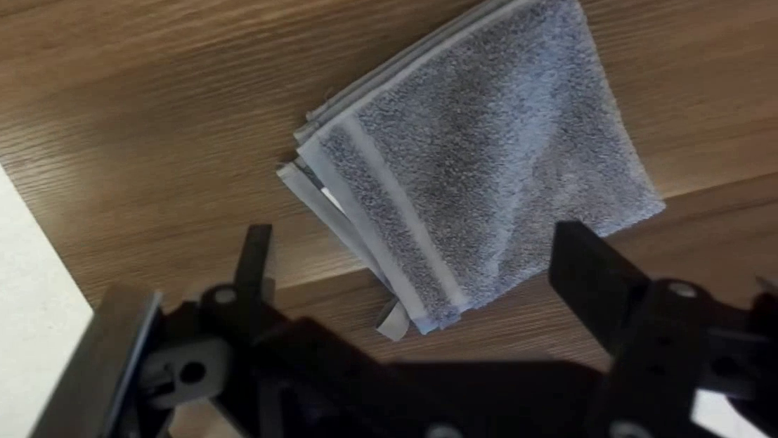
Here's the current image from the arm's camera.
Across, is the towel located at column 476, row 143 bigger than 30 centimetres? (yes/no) no
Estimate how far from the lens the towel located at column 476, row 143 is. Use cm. 32 centimetres
